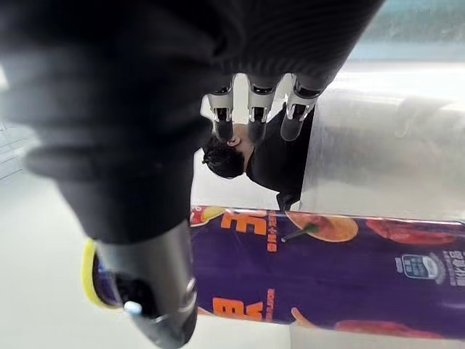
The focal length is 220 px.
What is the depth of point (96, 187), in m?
0.052
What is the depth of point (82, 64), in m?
0.041
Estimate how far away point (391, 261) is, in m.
0.091
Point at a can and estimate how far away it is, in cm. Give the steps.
Pixel: (327, 270)
Edge pixels: (324, 328), (332, 216)
Apparent size = √((332 - 324)² + (328 - 216)²) = 112 px
True size ≈ 4.9 cm
Distance from the camera = focal length × true size / apparent size = 220 × 4.9 / 112 = 9.6 cm
